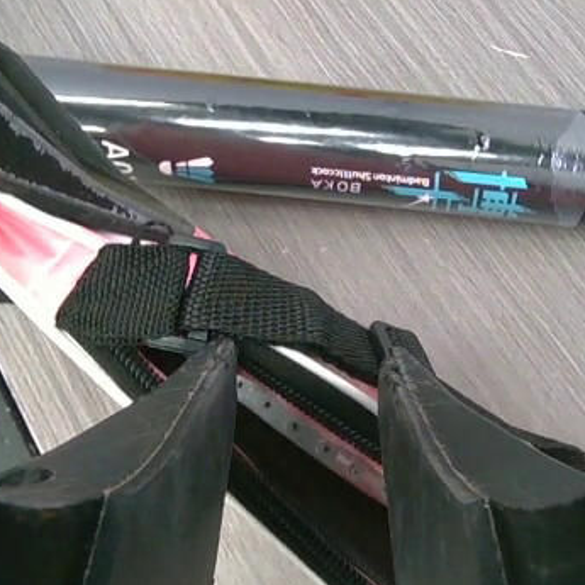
Fingertips to the glossy tube at [451, 156], what's the distance? Reply in plain English.
Answer: Distance from the fingertips to the glossy tube at [451, 156]: 227 millimetres.
